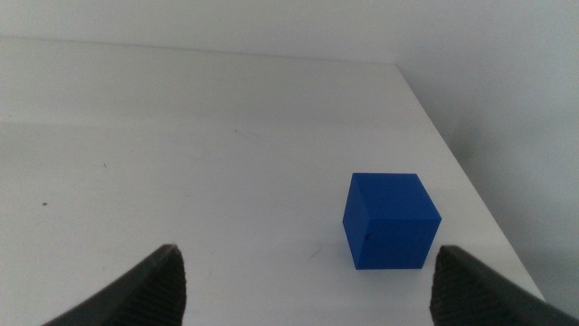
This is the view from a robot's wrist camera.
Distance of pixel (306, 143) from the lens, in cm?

43.5

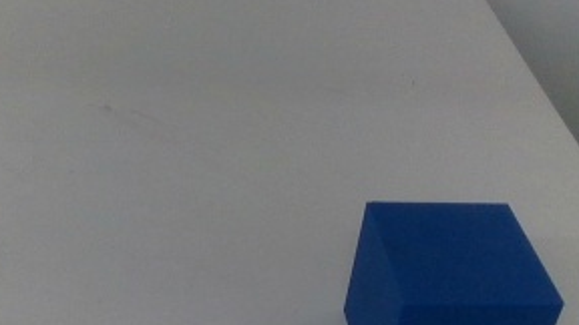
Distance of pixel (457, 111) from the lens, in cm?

48.2

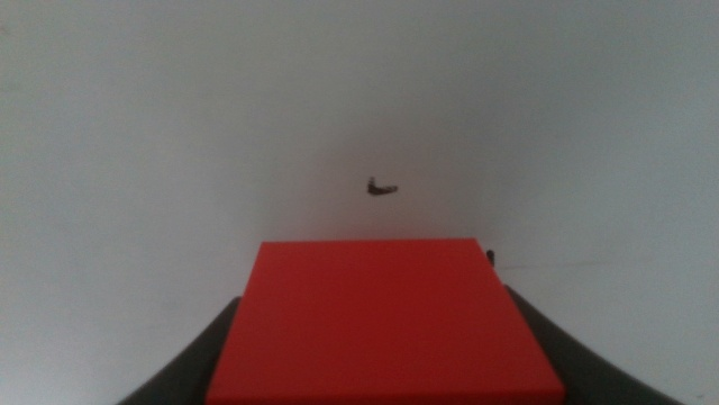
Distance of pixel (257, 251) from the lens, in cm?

13.4

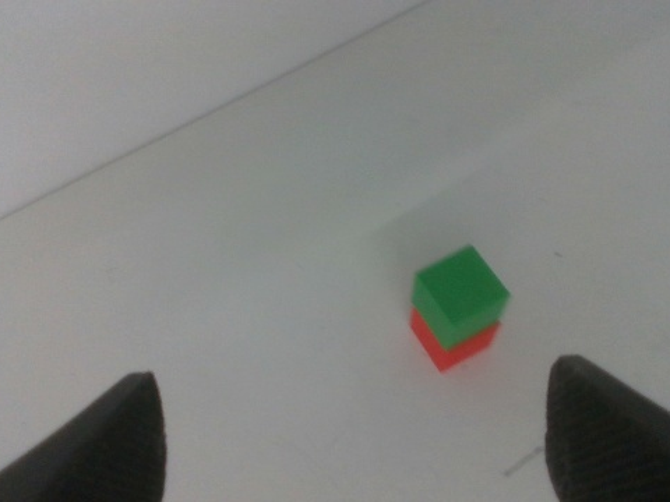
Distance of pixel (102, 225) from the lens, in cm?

63.5

